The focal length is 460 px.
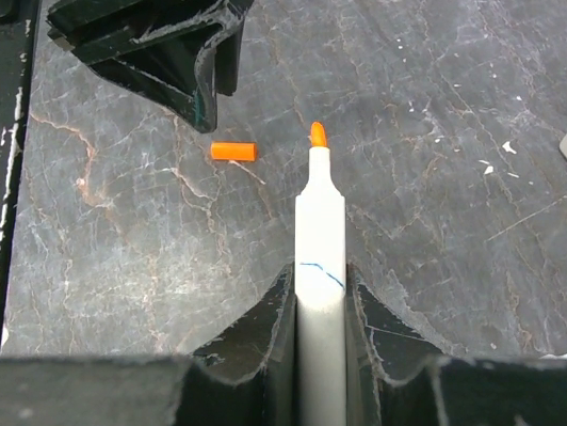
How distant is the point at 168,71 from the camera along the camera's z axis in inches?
9.44

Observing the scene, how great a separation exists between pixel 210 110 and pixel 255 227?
0.285 ft

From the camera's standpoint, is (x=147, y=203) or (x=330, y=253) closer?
(x=330, y=253)

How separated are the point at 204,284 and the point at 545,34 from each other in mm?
332

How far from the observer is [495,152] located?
1.052ft

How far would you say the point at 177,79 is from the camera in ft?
0.801

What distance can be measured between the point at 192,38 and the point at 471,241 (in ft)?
0.690

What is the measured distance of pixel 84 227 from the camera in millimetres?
323

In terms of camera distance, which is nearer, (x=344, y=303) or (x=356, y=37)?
(x=344, y=303)

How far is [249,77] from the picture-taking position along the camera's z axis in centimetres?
36.2

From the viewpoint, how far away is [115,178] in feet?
1.102

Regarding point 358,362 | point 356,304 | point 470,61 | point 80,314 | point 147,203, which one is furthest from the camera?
point 470,61

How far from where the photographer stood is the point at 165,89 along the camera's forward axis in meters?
0.256

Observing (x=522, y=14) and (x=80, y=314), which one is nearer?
(x=80, y=314)

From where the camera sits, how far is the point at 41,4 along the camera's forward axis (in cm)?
41.2

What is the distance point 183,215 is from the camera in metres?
0.320

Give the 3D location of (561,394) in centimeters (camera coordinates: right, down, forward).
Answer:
(2.0, 1.3, 3.0)

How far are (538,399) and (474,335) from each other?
0.269m

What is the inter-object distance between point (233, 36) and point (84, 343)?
0.203m

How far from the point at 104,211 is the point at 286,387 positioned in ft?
0.910

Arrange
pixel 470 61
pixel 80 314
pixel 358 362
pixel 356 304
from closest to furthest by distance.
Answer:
pixel 358 362 → pixel 356 304 → pixel 80 314 → pixel 470 61

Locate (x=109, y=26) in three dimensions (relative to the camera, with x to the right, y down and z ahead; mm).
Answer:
(-76, -82, 212)

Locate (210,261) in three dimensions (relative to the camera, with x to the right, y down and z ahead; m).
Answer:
(-0.047, 0.031, 0.306)
